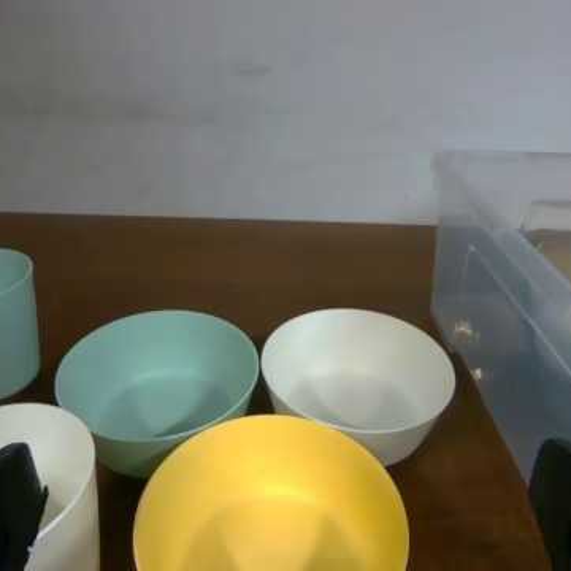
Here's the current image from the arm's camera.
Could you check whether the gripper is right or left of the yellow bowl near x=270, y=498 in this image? Right
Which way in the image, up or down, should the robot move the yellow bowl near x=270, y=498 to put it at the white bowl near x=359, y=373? Up
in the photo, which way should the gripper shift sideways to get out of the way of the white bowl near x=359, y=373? Left
